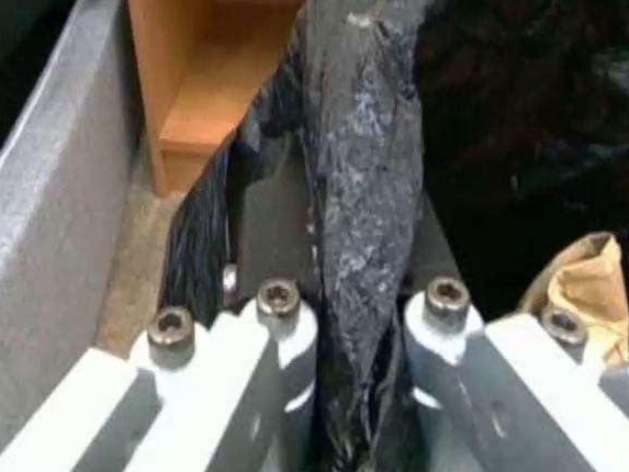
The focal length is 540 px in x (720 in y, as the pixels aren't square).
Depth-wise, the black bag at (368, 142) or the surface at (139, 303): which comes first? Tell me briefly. It's the black bag at (368, 142).
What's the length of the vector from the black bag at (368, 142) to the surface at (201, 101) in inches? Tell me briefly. I'd say 24.1 in.
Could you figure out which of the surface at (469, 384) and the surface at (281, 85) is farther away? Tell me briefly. Farther: the surface at (281, 85)
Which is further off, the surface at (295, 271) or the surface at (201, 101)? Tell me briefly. The surface at (201, 101) is the farther one.
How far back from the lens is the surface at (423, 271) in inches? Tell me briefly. Maybe 4.1 in.
